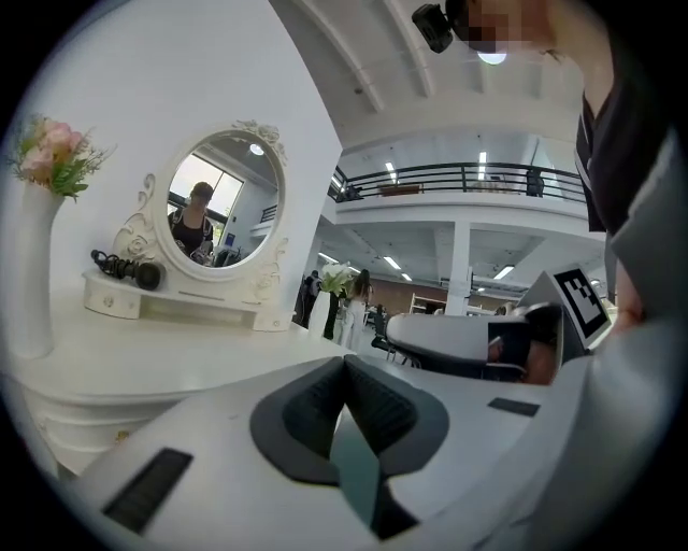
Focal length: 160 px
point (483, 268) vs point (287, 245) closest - Point (287, 245).
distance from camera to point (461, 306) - 1.80 meters.
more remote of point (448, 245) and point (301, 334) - Point (448, 245).
